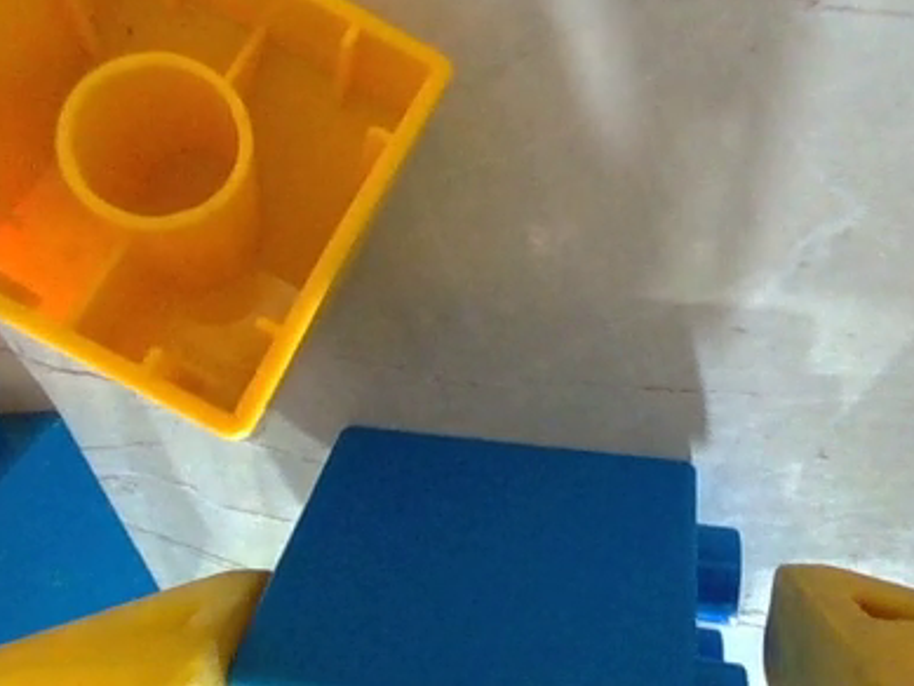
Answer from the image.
Question: Based on this wrist cam shot, is the upturned yellow brick located at (123, 222) left of where the TCP is now?
Answer: yep

Question: Is it an upward or downward move in the gripper's image to point at the upturned yellow brick located at (123, 222)?
Answer: up

Question: What two moves in the plane normal to the approach direction would put the TCP in line with the blue brick located at (473, 609) (centimeters)?
Answer: left by 0.4 cm / up by 1.2 cm

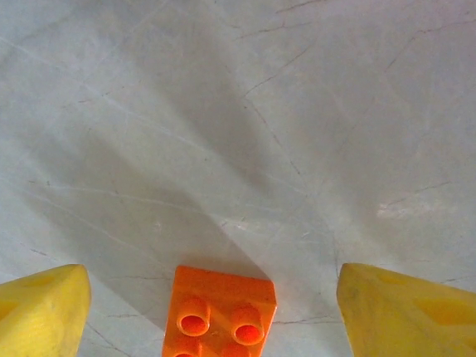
Question: Is it an upward or downward move in the gripper's image to point at the orange lego located at (220, 311)?
Answer: down

